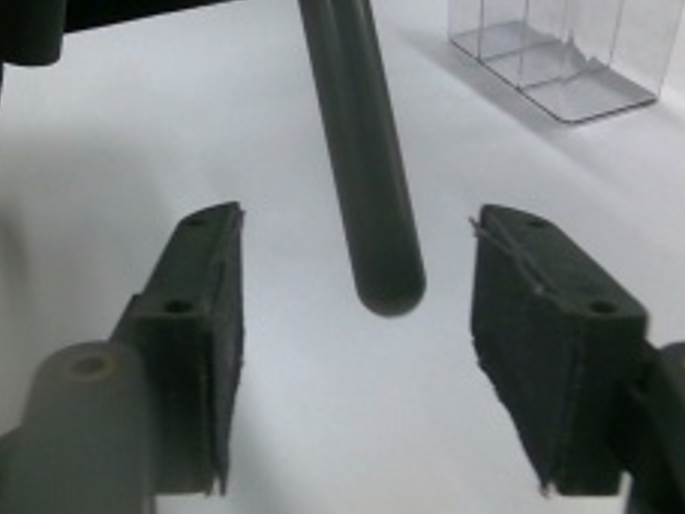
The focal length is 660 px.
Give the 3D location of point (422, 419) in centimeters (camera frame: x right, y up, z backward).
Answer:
(2.4, -5.0, -20.9)

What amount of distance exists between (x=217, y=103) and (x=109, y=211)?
4.20 inches

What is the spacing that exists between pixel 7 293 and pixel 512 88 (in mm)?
275

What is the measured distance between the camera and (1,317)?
10.07 inches

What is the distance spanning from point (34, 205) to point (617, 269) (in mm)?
265

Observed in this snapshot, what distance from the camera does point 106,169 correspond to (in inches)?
13.09

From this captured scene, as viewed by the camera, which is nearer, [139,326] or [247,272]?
[139,326]

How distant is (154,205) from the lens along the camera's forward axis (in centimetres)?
30.5

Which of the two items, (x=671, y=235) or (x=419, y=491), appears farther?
(x=671, y=235)

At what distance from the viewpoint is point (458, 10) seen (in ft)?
1.274

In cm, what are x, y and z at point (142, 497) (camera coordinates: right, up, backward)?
(-1.6, -1.9, -5.3)

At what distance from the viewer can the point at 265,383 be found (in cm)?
22.3

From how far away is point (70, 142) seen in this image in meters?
0.358

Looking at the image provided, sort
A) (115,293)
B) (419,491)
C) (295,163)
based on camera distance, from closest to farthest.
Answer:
(419,491), (115,293), (295,163)

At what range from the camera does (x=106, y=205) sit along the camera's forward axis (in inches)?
12.17

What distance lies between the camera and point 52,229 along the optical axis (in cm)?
29.7
